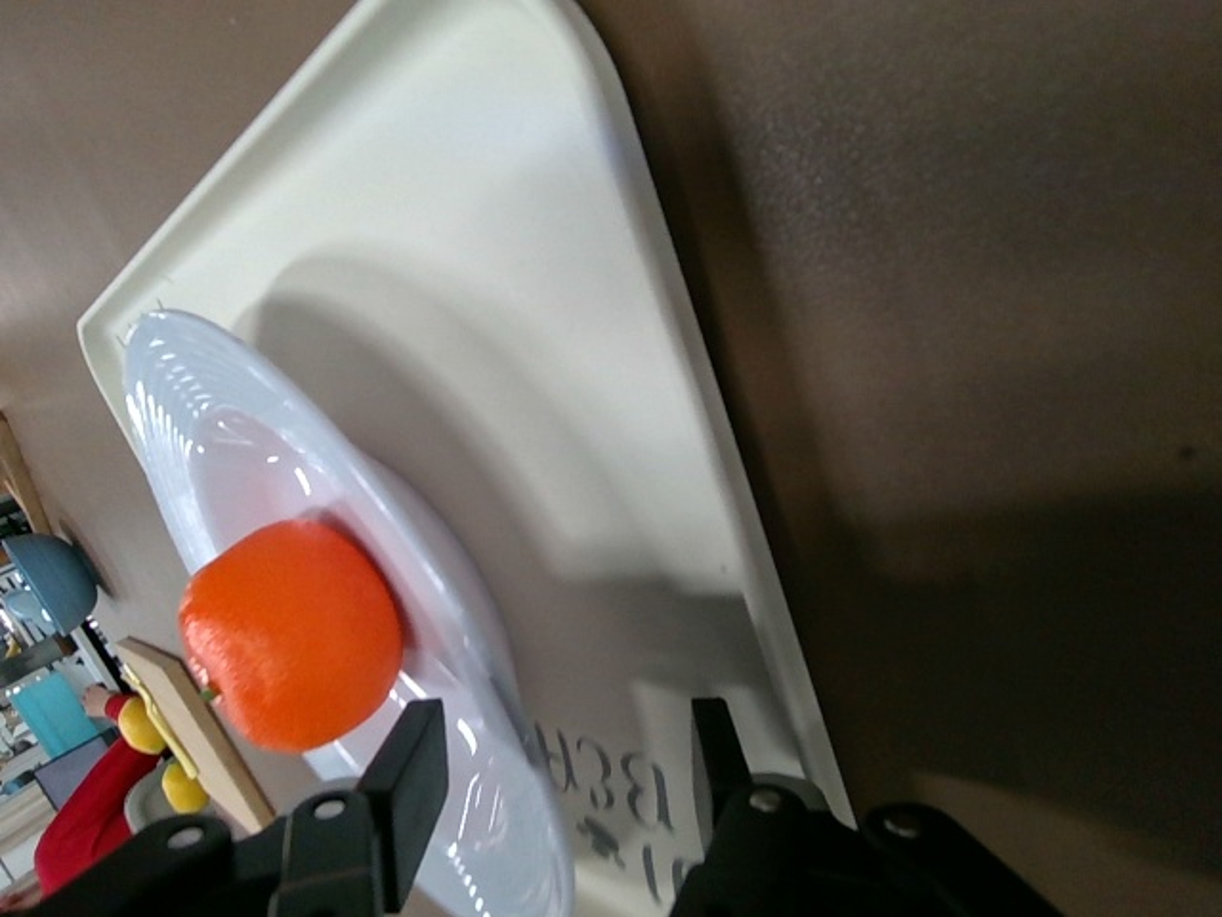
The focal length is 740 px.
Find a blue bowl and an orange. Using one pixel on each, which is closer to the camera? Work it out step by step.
Blue bowl: pixel (52, 564), depth: about 85.5 cm
Orange: pixel (291, 625), depth: about 21.6 cm
Depths: 21.6 < 85.5
Answer: orange
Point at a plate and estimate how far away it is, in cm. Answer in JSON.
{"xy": [239, 453], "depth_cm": 23.6}
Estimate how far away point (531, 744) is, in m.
0.176
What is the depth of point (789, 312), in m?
0.115
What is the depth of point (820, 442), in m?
0.122
